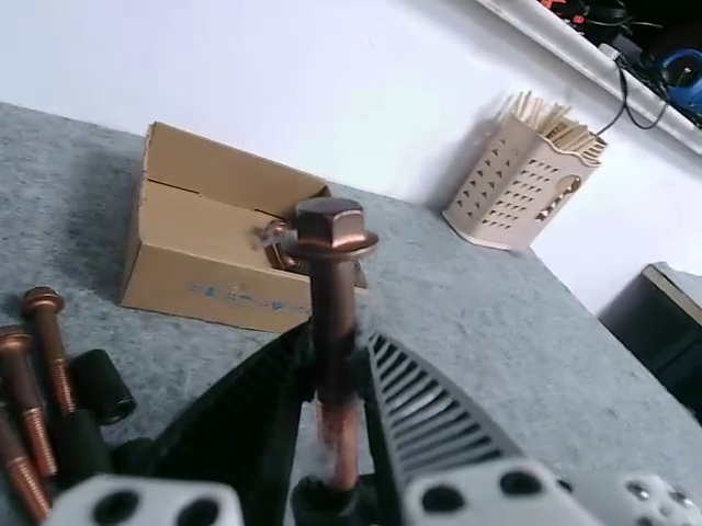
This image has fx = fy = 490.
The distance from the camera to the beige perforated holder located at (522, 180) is 0.550 m.
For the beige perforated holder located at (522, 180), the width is 0.116 m.
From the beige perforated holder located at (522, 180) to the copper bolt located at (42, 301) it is 0.471 m.
